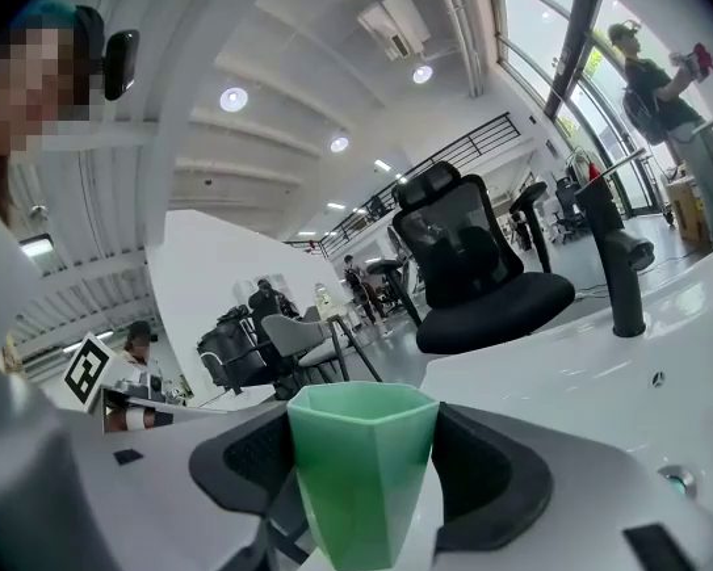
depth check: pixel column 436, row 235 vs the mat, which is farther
I don't see any mat in this image.

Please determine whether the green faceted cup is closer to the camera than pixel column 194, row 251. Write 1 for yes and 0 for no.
1

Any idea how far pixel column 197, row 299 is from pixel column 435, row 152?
I'd say 20.5 feet.

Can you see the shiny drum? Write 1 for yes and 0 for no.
0

